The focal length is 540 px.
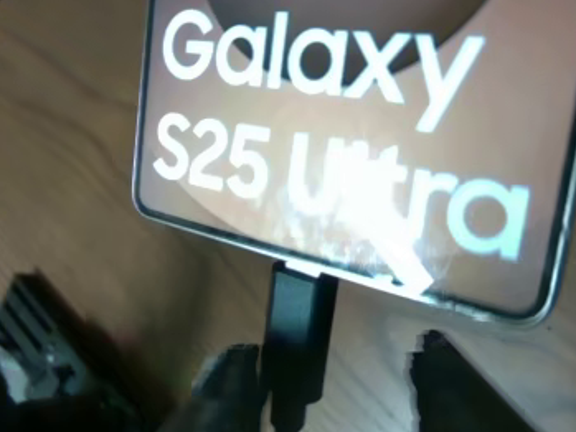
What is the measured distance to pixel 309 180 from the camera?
0.08 metres

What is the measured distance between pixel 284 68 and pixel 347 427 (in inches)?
11.89

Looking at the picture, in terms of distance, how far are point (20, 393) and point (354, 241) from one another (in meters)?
0.50

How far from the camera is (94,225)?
0.52 metres

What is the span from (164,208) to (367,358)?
269 mm

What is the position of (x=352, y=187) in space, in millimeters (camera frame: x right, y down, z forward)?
(10, -4, 80)

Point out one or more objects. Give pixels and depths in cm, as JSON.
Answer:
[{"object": "phone", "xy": [363, 91], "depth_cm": 7.8}, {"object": "charger", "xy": [296, 327], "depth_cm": 9.2}]

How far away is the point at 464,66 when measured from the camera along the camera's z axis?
7.0 cm

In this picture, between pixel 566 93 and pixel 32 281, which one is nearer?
pixel 566 93

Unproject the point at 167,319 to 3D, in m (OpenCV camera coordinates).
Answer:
(-0.097, 0.083, 0.446)

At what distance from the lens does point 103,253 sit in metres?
0.51

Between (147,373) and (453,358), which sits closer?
(453,358)

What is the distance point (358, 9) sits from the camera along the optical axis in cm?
7.7

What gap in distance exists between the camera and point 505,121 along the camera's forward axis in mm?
68

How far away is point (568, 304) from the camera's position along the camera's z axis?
0.914 ft

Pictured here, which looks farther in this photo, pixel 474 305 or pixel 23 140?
pixel 23 140

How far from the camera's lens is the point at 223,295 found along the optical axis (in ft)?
1.37
